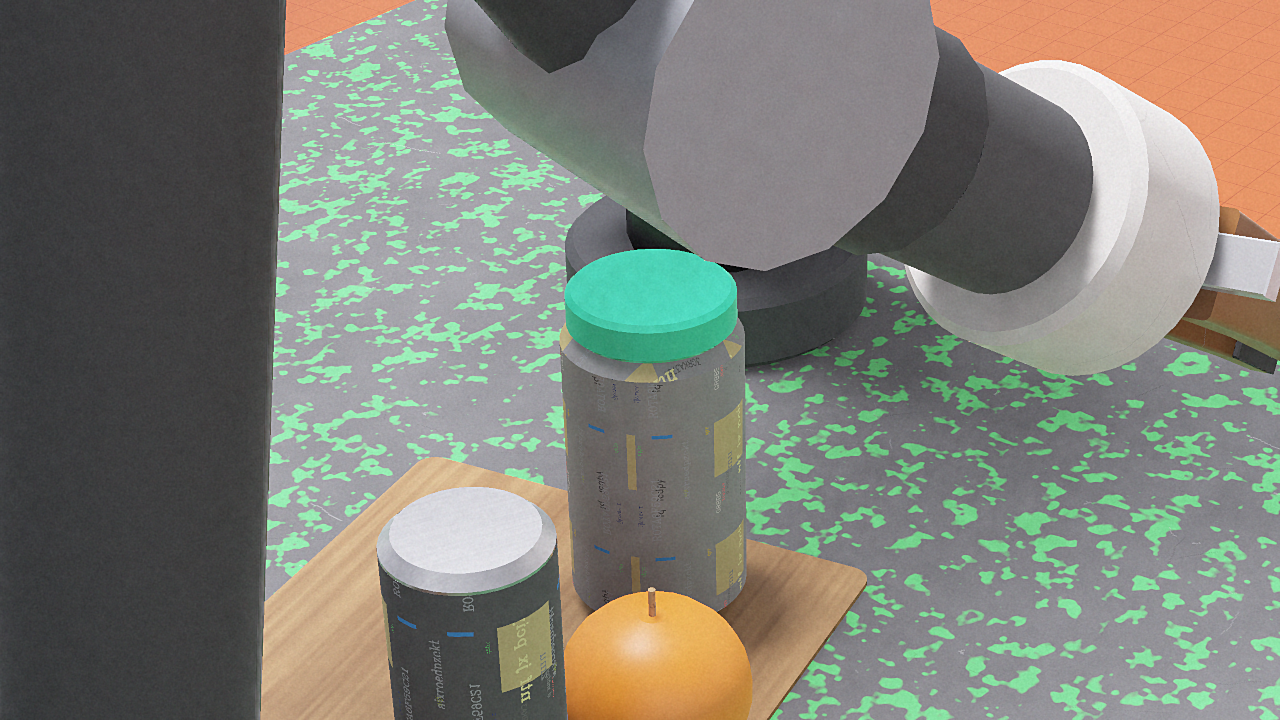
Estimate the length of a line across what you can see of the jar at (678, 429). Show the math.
Real size ≈ 6.5 cm
Edge pixels: (564, 431), (745, 429)
Size in the image = √((745 − 564)² + (431 − 429)²) = 181 px
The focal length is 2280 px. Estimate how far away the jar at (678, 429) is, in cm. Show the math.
Depth = focal length × real size / size in the image = 2280 × 6.5 / 181 = 81.9 cm
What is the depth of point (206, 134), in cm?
40.5
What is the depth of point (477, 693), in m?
0.67
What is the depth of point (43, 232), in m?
0.41
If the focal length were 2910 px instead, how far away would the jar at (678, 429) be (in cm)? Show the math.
Depth = focal length × real size / size in the image = 2910 × 6.5 / 181 = 104.5 cm
